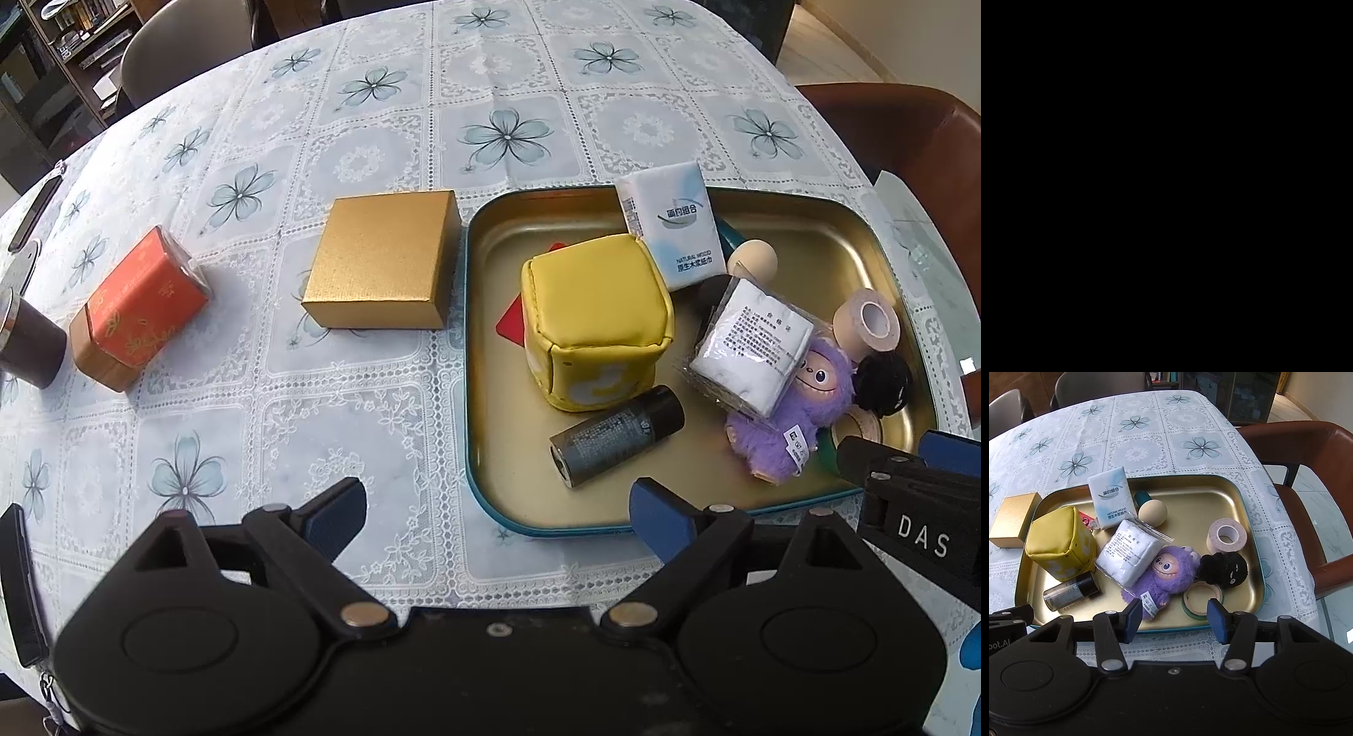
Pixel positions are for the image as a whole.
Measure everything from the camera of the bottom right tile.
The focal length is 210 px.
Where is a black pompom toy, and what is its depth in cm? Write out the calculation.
Position in the image: (1224, 570)
Edges: (1221, 552), (1223, 588)
Span in pixels = √((1223 - 1221)² + (588 - 552)²) = 36 px
Real span ≈ 4.1 cm
Depth = focal length × real span / span in pixels = 210 × 4.1 / 36 = 23.9 cm
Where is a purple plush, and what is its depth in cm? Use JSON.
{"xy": [1170, 573], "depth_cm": 22.1}
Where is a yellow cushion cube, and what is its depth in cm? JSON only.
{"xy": [1060, 545], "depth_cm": 19.8}
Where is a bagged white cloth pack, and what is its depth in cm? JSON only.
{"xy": [1129, 551], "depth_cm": 21.3}
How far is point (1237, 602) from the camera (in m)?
0.242
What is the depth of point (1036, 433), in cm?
44.2
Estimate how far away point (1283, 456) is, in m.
0.621
